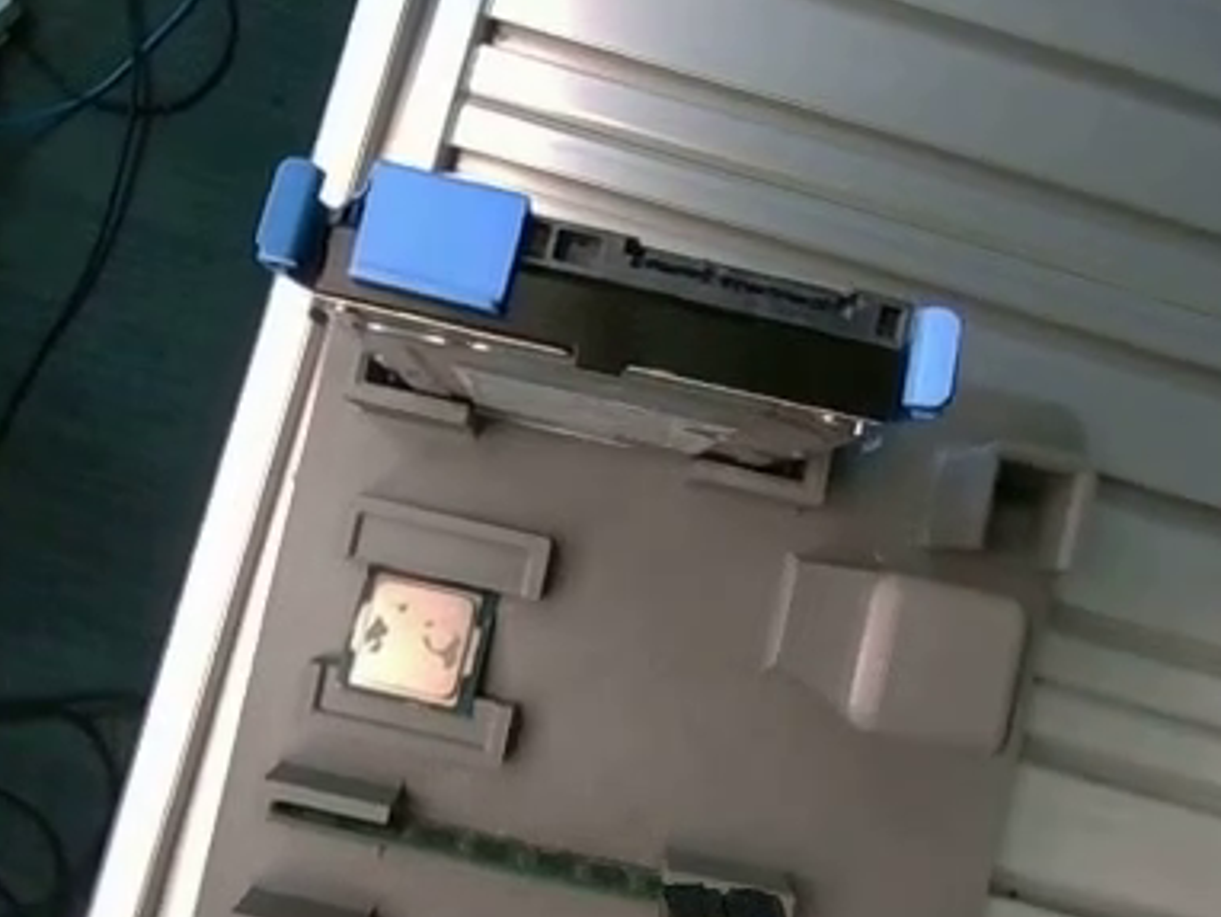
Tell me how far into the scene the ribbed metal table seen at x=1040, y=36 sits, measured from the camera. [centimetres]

approx. 37.9 centimetres

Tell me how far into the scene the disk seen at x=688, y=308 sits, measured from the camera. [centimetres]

approx. 21.5 centimetres

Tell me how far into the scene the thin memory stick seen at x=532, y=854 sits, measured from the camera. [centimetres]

approx. 35.1 centimetres

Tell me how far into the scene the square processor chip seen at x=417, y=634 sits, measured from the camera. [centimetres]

approx. 35.1 centimetres

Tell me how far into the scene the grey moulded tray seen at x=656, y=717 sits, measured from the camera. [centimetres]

approx. 35.9 centimetres

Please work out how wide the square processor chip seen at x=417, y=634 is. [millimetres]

approx. 37 millimetres

